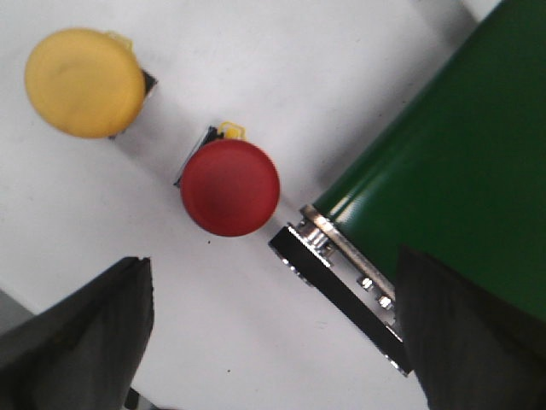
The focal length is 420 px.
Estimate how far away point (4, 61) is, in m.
0.203
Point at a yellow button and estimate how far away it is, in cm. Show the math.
Location: (84, 79)
Endpoints: (68, 132), (101, 33)
Size in the image = √((101 − 68)² + (132 − 33)²) = 104 px
True size ≈ 3.6 cm
Distance from the camera = focal length × true size / size in the image = 420 × 3.6 / 104 = 14.5 cm
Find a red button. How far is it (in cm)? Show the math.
Location: (230, 187)
Endpoints: (181, 187), (279, 187)
Size in the image = 279 − 181 = 98 px
True size ≈ 3.8 cm
Distance from the camera = focal length × true size / size in the image = 420 × 3.8 / 98 = 16.3 cm
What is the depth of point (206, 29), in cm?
22.1
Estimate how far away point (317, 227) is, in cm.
17.6
